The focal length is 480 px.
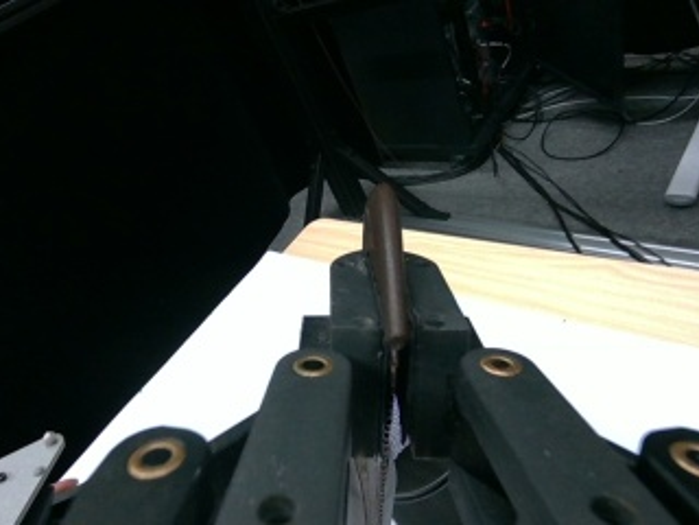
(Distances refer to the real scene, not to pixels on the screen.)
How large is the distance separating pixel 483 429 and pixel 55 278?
4.095 feet

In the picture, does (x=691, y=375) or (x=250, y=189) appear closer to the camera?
(x=691, y=375)

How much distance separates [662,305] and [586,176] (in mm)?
1216

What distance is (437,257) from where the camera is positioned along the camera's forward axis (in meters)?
0.56

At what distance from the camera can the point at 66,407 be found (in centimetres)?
114.2

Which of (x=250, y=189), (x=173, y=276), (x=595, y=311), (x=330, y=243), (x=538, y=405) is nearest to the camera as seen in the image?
(x=538, y=405)

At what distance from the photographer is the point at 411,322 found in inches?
3.22

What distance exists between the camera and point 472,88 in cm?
169.5

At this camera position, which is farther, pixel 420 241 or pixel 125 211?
pixel 125 211

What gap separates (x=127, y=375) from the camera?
4.165 feet

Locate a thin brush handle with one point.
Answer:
(385, 263)

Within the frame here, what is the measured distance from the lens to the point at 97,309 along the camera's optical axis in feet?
3.87

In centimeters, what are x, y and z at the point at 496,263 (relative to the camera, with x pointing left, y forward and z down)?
(-15.9, 51.8, 0.1)

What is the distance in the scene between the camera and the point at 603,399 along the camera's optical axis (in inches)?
13.87

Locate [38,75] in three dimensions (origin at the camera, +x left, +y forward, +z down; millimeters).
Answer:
(676, 1008, -406)

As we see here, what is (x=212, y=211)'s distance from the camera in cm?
145.0

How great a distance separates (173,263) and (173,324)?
179mm

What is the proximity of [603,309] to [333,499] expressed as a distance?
0.45 meters
